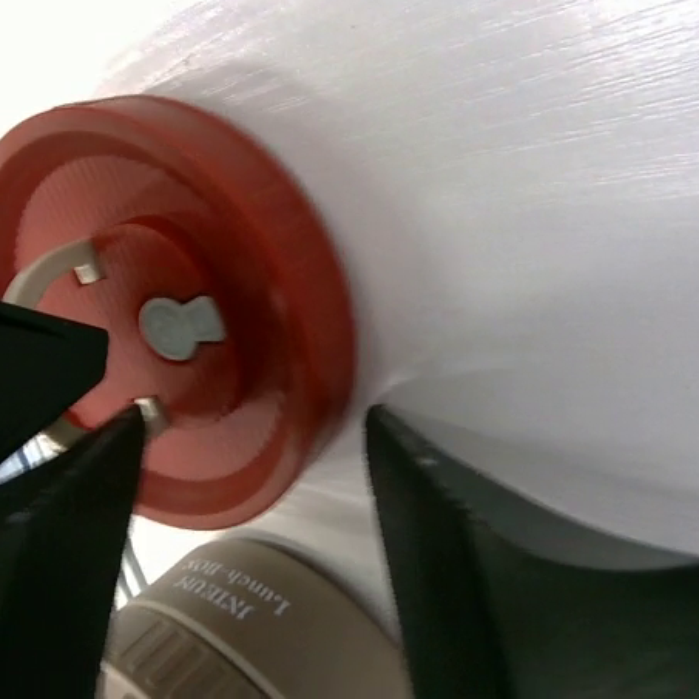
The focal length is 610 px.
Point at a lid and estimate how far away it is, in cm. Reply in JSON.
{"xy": [222, 267], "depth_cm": 13.2}
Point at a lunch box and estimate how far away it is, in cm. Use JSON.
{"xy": [239, 636], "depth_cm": 16.6}
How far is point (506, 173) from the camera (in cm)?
10.4
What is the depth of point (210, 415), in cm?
14.8
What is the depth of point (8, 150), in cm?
15.0
